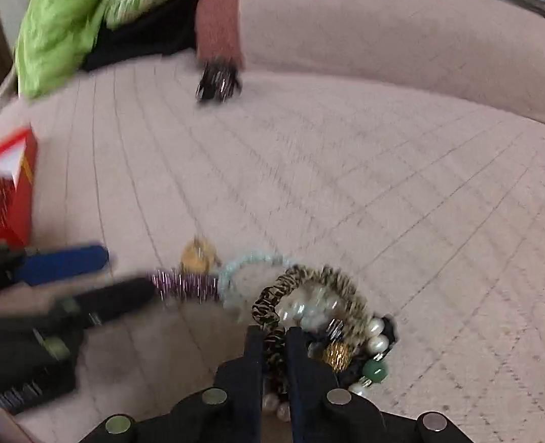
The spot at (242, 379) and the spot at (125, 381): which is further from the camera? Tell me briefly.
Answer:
The spot at (125, 381) is the more distant one.
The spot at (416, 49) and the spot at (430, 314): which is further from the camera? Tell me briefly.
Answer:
The spot at (416, 49) is the more distant one.
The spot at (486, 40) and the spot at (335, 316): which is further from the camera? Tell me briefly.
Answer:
The spot at (486, 40) is the more distant one.
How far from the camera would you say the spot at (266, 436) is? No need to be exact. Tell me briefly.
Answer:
It's about 12 cm away.
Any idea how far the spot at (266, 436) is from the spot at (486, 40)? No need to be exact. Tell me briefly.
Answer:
That's roughly 53 cm.
